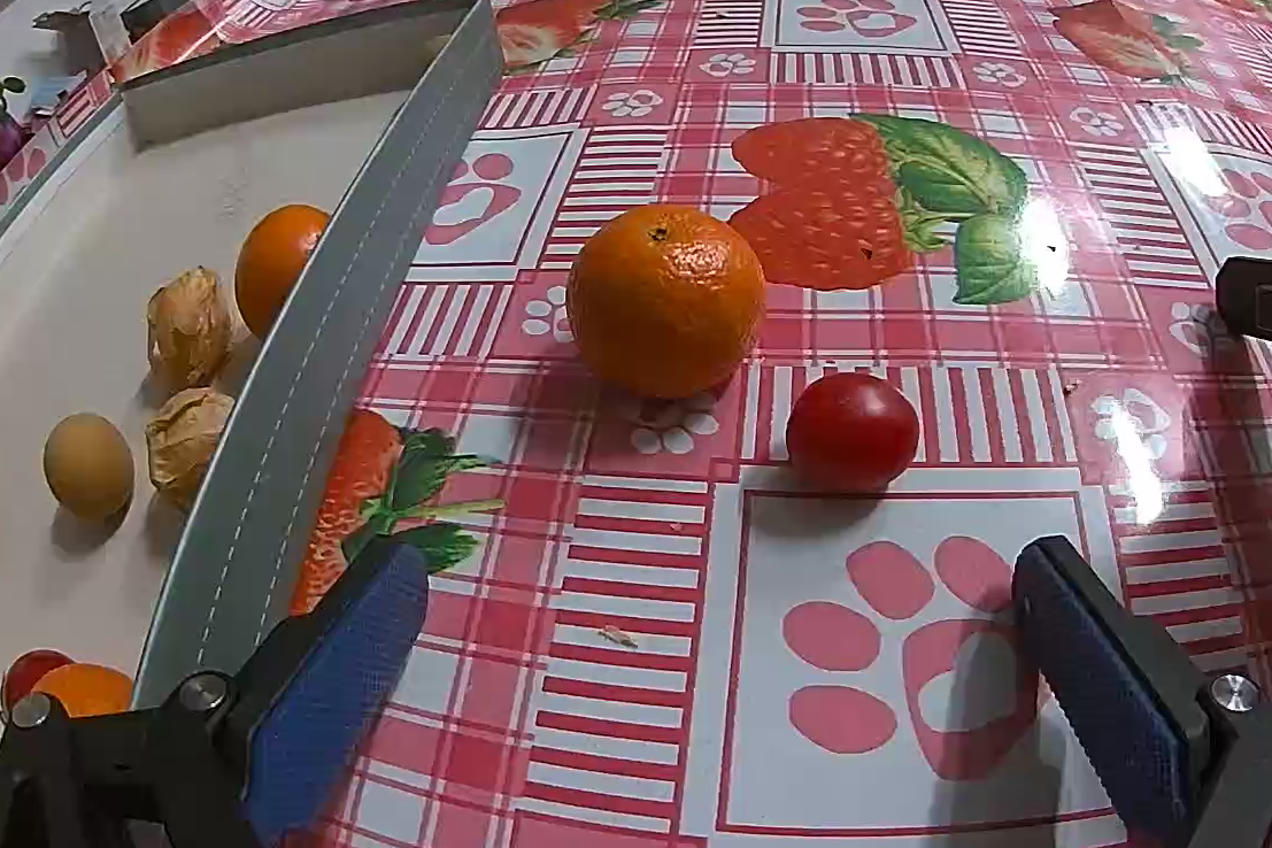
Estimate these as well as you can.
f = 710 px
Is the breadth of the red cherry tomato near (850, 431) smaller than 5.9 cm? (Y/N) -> Y
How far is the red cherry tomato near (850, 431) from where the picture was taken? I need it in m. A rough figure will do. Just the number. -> 0.12
